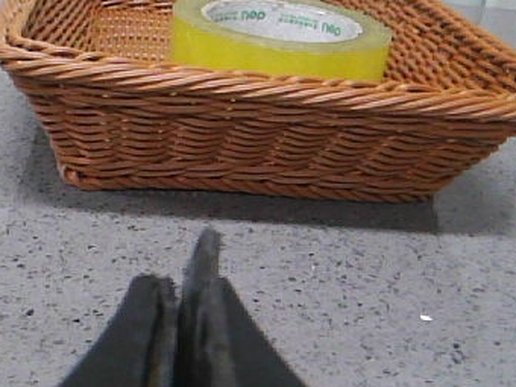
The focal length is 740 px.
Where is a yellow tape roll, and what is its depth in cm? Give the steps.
Position in the image: (225, 31)
Opposite edges: (172, 25), (389, 44)
Size in the image = √((389 - 172)² + (44 - 25)²) = 218 px
Actual size ≈ 10.5 cm
Depth = focal length · actual size / size in the image = 740 · 10.5 / 218 = 35.6 cm
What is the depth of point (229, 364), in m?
0.086
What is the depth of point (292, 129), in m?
0.298
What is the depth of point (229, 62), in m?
0.338
